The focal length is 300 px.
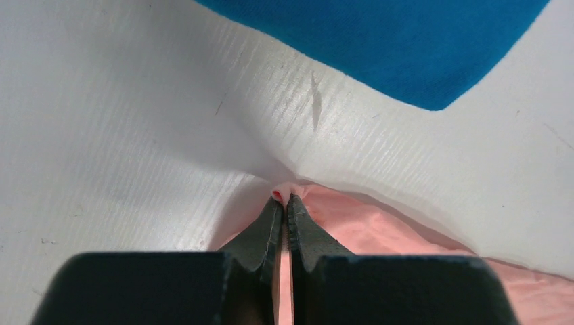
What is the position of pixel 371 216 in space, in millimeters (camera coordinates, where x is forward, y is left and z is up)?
(186, -51, -32)

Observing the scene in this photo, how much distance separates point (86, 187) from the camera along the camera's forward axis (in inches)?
5.61

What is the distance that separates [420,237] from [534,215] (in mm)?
103

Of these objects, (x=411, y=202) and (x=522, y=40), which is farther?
(x=411, y=202)

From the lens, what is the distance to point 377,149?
16.7 centimetres

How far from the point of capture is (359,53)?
0.263 feet

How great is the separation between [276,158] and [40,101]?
105mm

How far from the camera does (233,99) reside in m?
0.137

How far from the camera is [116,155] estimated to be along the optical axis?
13.8 cm

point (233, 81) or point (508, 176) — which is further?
point (508, 176)

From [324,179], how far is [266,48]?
0.256 ft

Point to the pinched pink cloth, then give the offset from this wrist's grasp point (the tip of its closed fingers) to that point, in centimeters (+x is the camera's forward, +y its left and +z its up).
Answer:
(379, 227), offset (4.3, -5.9, -2.2)

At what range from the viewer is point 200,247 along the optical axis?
6.90 inches

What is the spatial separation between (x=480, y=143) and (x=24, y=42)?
0.761 feet

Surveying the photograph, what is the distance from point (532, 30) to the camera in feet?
0.494

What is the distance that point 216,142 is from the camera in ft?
0.476

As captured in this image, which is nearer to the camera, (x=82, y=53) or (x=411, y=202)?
(x=82, y=53)

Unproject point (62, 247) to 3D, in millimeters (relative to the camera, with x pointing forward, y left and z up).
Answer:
(156, 123, -44)
